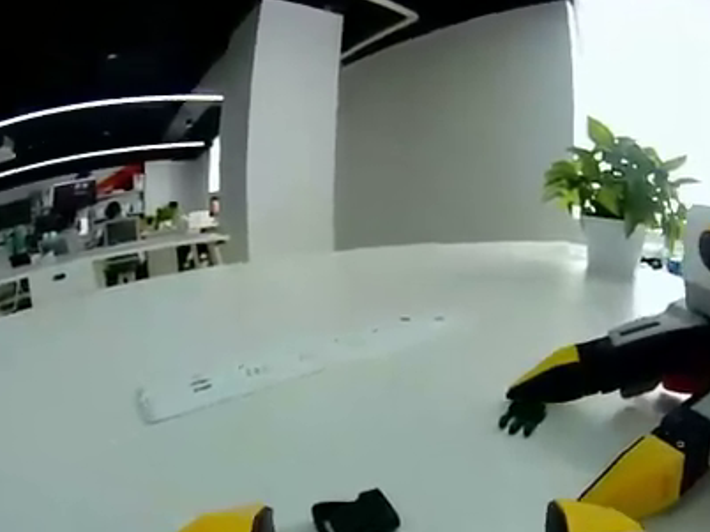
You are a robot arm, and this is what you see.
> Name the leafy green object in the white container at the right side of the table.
It is a potted plant.
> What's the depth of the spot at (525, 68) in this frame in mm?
2147mm.
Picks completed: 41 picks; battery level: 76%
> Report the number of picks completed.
41 picks
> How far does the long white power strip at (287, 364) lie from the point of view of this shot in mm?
267mm.
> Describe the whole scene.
A large white table fills most of the view, with a long white strip, a small black object and a leafy plant in a white pot on it. Black and yellow robot parts reach in from the right and bottom edges. Behind the table are pale walls and a cluttered office area under a dark ceiling with bright strip lights.
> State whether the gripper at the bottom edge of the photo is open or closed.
The gripper is open, with its yellow-tipped fingers spread apart.
